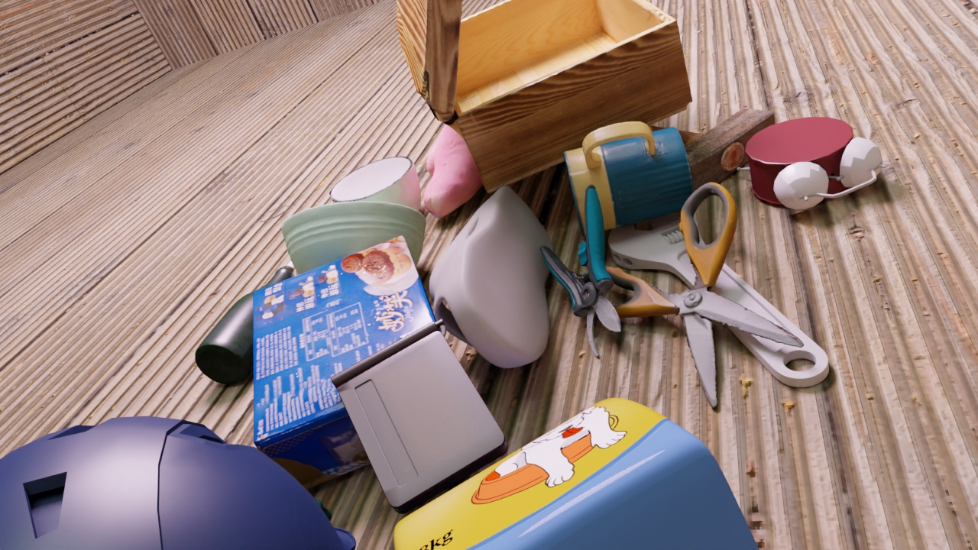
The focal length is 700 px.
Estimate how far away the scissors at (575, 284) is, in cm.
60.6
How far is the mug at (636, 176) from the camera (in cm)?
64.8
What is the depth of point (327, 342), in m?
0.572
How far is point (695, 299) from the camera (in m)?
0.557
